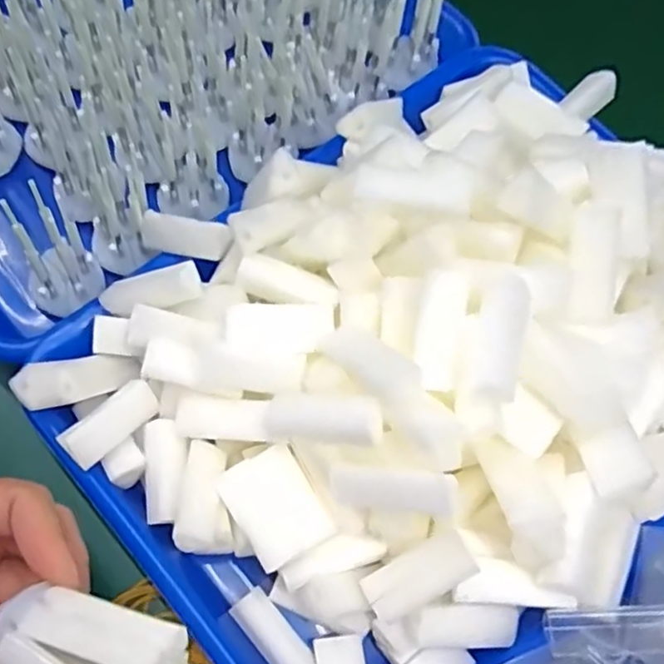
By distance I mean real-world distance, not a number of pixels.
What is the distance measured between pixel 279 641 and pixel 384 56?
12.87 inches

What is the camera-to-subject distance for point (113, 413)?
286 mm

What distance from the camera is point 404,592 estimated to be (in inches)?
10.34

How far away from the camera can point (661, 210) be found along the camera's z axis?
13.10 inches

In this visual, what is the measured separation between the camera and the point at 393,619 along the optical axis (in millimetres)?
263

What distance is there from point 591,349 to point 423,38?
21.1 cm

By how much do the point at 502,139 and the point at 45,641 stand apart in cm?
28.9

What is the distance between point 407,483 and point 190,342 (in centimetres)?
10.9

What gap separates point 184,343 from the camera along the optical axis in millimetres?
283

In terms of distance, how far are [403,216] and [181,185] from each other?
0.488 ft

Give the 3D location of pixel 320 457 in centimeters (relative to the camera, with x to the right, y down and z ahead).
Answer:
(-0.7, 5.3, 26.5)

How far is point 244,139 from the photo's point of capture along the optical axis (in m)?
0.38

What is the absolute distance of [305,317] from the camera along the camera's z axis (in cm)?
28.1

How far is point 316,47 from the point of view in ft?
1.35

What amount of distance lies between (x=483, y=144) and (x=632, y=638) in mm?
222

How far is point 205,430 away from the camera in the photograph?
279 mm

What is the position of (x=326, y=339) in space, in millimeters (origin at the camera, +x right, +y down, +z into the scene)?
(-5, 6, 279)

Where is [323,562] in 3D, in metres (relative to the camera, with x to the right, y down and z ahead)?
(-0.006, 0.098, 0.269)
